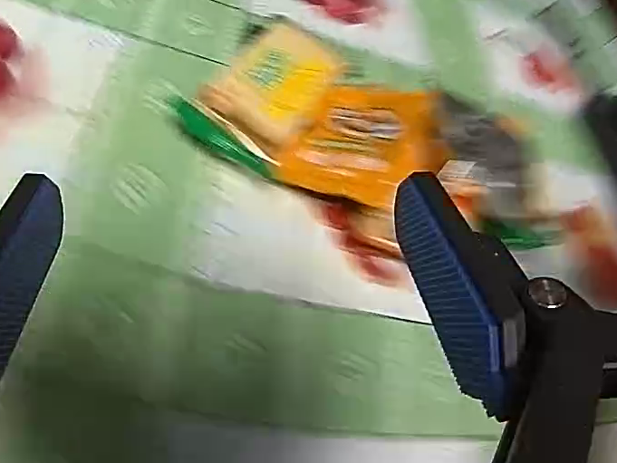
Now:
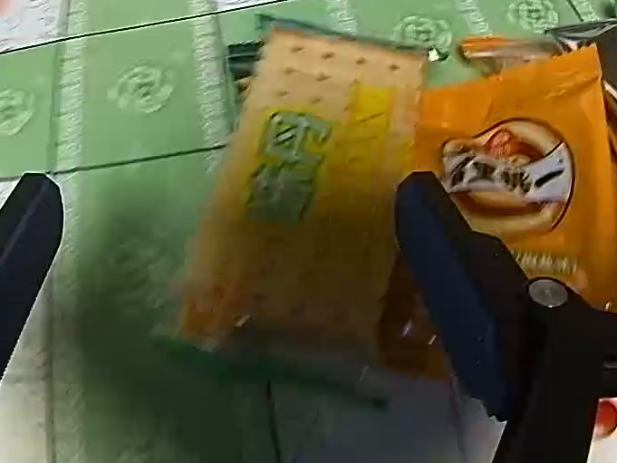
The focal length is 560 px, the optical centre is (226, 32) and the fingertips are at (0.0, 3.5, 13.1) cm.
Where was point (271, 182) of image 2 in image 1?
[260, 69]
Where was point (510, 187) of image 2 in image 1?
[366, 127]
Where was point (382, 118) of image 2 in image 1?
[318, 73]
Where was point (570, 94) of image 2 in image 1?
[416, 105]
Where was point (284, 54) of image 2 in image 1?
[283, 31]
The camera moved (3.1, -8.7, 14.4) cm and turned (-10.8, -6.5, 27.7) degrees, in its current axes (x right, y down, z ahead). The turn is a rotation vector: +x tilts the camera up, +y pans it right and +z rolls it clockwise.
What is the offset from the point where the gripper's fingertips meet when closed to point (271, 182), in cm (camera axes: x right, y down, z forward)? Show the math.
Same point in image 1: (260, 69)
Lens distortion: small
Corrected for the turn = (260, 69) rotated by (10.8, 6.5, -27.7) degrees = (311, -69)
Disparity in y = -69 - 182 = -251 px
Pixels from centre = -69 - 32 = -101 px
Depth = (focal length * move down - pixels from centre * move ahead) / disparity = (560 * (-8.7) - (-101) * 14.4) / (-251) = (-4872 - (-1454.4)) / (-251) = -3417.6 / (-251) = 13.6 cm
Right of the camera = (x - centre x) * depth / focal length = (271 - 226) * 13.6 / 560 = 1.1 cm
Down from the camera = (y - centre y) * depth / focal length = (182 - 32) * 13.6 / 560 = 3.6 cm
From the fingertips = (right, down, depth) - fingertips = (1.1, 3.6, 13.6) - (0.0, 3.5, 13.1) = (1.1, 0.1, 0.5) cm
Between the fingers? yes
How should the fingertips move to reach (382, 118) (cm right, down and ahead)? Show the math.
Same point in image 1: (318, 73)
Lens distortion: small
Corrected for the turn = (318, 73) rotated by (10.8, 6.5, -27.7) degrees = (367, -94)
Disparity in y = -94 - 118 = -212 px
Pixels from centre = -94 - 32 = -126 px
Depth = (focal length * move down - pixels from centre * move ahead) / disparity = (560 * (-8.7) - (-126) * 14.4) / (-212) = (-4872 - (-1814.4)) / (-212) = -3057.6 / (-212) = 14.4 cm
Right of the camera ≈ 4.2 cm
Down from the camera ≈ 2.3 cm
From the fingertips = (right, down, depth) - fingertips = (4.2, 2.3, 14.4) - (0.0, 3.5, 13.1) = (4.2, -1.2, 1.3) cm
Between the fingers? no
